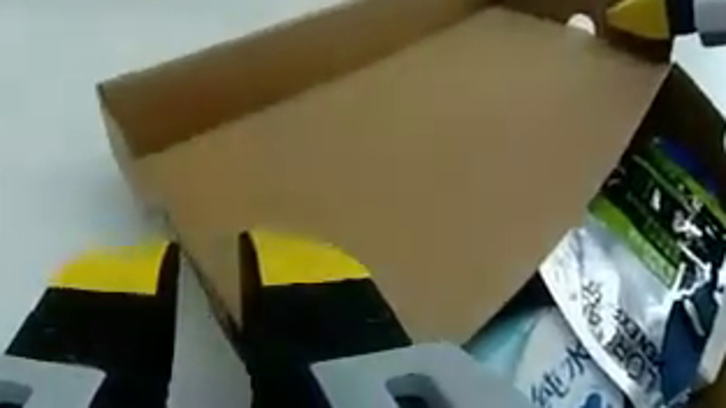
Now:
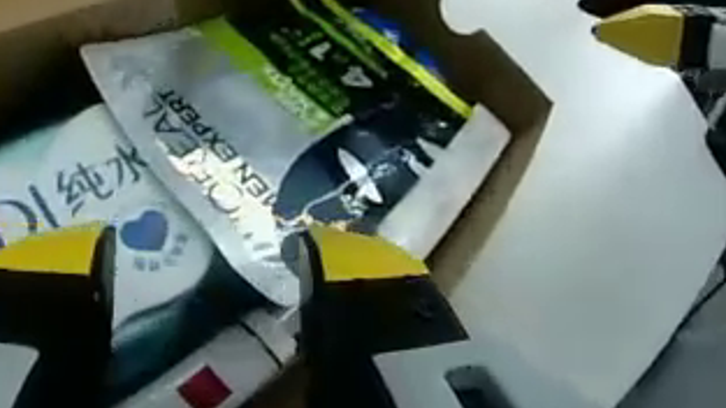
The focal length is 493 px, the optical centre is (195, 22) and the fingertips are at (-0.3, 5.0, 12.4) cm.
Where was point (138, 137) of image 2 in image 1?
[582, 333]
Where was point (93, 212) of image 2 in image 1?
out of view
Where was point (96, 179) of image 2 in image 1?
[557, 382]
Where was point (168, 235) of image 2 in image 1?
out of view
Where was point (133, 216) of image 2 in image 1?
[581, 403]
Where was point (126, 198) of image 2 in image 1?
[577, 389]
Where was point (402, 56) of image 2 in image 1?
[697, 188]
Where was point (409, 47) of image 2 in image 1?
[698, 175]
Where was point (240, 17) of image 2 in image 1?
[610, 187]
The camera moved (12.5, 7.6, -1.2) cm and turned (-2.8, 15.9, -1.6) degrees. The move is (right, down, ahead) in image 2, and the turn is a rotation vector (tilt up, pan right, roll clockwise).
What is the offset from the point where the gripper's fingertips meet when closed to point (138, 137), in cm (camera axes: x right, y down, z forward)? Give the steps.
Match in image 1: (582, 333)
Lens distortion: too large to triangulate
Estimated depth ≈ 16.6 cm
Right of the camera ≈ -2.0 cm
Down from the camera ≈ 4.0 cm
From the fingertips = (right, down, depth) - fingertips = (-2.0, 4.0, 16.6) - (-0.3, 5.0, 12.4) = (-1.7, -1.0, 4.2) cm
Between the fingers? no
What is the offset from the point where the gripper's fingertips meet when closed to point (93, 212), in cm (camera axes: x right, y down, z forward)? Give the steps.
Match in image 1: out of view, so can't triangulate
Estimated depth ≈ 14.4 cm
Right of the camera ≈ -3.2 cm
Down from the camera ≈ 5.9 cm
From the fingertips = (right, down, depth) - fingertips = (-3.2, 5.9, 14.4) - (-0.3, 5.0, 12.4) = (-2.9, 0.9, 2.0) cm
Between the fingers? no
